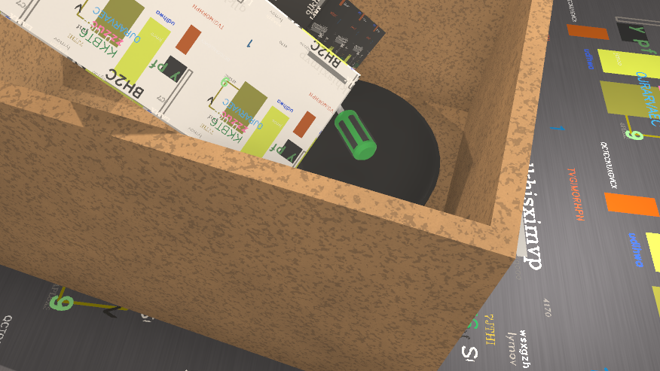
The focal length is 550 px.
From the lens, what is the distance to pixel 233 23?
0.226 metres

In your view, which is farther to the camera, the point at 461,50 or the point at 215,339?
the point at 461,50

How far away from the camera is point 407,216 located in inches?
8.32

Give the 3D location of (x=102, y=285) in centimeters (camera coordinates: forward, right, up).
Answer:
(38.7, -15.9, -7.0)

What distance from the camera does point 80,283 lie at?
39.9 centimetres

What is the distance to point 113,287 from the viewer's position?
38.3 centimetres

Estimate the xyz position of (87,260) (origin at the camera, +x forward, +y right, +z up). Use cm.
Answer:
(35.6, -15.6, -4.8)

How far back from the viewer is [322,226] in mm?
229

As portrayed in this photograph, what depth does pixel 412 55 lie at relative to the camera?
51.2 centimetres

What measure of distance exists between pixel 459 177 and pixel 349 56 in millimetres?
122

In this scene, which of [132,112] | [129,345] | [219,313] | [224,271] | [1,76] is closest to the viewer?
[224,271]

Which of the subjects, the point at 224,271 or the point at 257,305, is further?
the point at 257,305

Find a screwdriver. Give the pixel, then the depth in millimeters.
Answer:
(355, 134), 439 millimeters

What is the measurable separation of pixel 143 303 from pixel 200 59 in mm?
226

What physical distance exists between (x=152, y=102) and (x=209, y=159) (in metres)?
0.033

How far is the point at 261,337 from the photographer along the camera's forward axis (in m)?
0.366

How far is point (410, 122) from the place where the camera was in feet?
1.531

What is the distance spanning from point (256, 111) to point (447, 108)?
0.346 metres
